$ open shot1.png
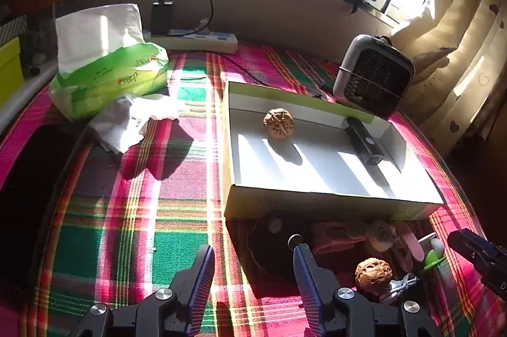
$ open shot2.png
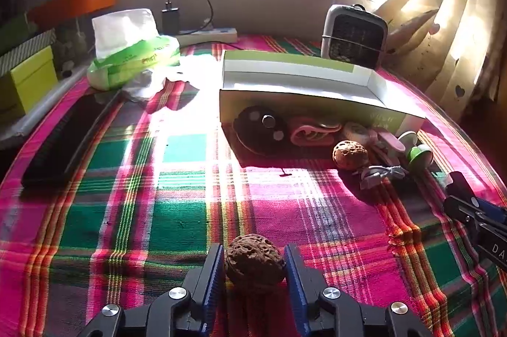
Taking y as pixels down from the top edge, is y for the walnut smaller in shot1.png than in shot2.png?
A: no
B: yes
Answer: B
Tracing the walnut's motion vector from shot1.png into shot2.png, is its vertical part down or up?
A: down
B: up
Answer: A
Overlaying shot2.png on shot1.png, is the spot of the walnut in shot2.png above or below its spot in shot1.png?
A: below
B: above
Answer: A
